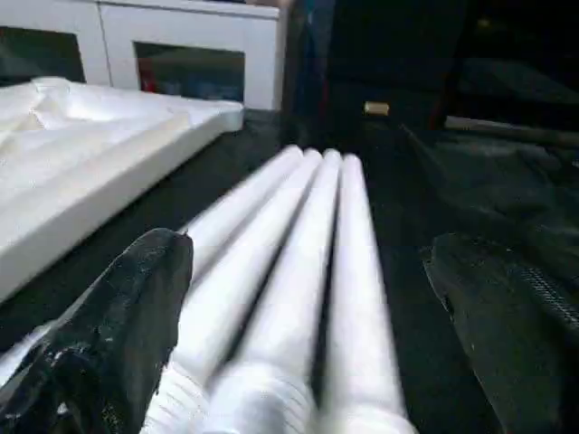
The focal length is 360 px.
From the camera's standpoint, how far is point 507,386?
0.072 meters

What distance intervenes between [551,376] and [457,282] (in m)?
0.026

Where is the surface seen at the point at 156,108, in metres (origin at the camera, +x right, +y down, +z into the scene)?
(-0.226, -0.189, 0.602)

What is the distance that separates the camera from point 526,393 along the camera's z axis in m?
0.067

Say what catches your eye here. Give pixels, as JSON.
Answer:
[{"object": "legs", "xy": [298, 270]}]

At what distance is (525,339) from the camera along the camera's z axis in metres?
0.067

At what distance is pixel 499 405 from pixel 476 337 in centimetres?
1.4

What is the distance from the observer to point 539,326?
0.064m

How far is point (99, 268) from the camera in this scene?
0.263 metres

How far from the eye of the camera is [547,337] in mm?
63

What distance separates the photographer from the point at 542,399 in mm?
64

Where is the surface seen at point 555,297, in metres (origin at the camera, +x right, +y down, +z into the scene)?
(0.049, 0.014, 0.066)

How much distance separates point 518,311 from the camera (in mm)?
68
